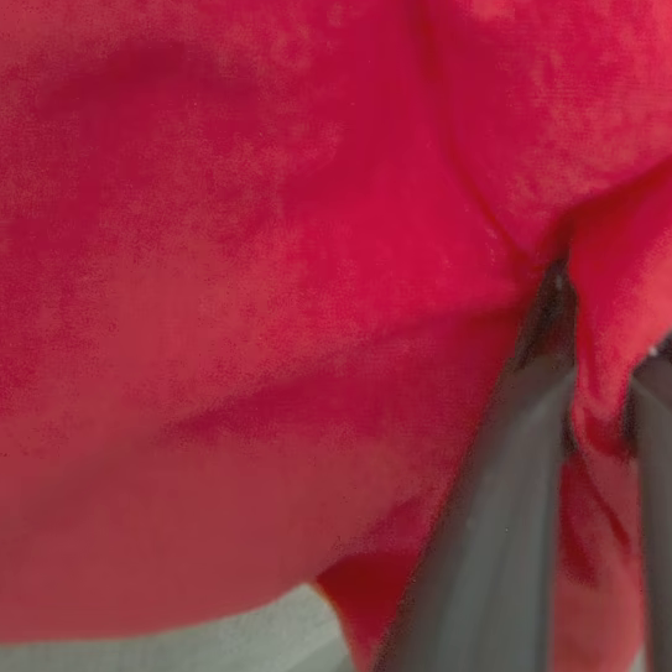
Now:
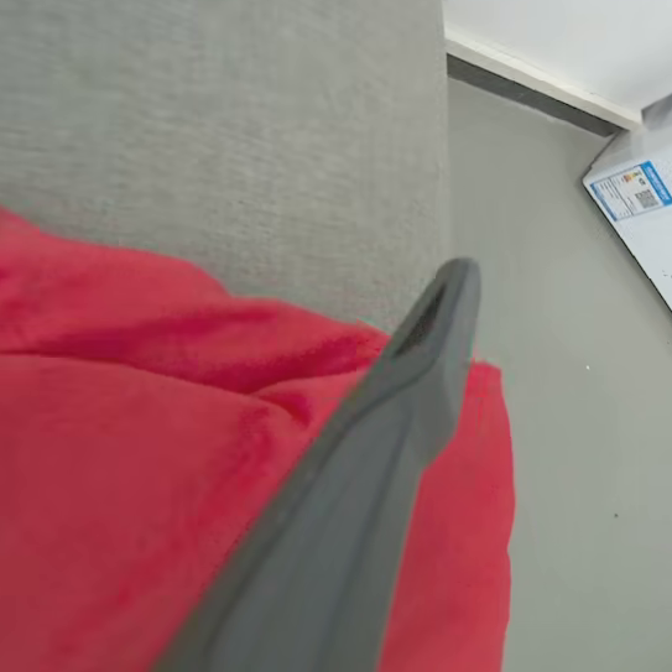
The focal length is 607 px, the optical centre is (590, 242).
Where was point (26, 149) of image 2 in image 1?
out of view
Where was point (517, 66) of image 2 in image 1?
out of view
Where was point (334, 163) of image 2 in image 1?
out of view
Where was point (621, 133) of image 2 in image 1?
out of view
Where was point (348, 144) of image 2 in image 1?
out of view
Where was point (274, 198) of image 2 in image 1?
out of view
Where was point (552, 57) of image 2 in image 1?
out of view
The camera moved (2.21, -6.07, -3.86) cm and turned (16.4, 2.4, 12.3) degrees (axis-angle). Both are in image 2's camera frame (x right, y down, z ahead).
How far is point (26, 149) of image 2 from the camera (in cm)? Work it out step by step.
Match in image 1: out of view, so can't triangulate
Depth by eye ≈ 16.5 cm
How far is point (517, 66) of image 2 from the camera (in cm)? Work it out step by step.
Match in image 1: out of view, so can't triangulate
Depth by eye ≈ 72.6 cm
